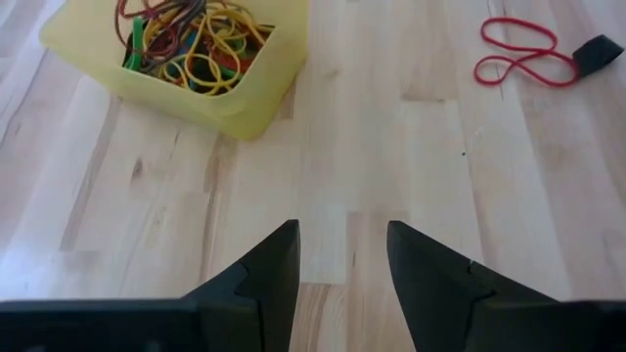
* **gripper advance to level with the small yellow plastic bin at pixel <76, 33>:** 22.1 centimetres.
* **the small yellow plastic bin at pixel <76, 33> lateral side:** Left.
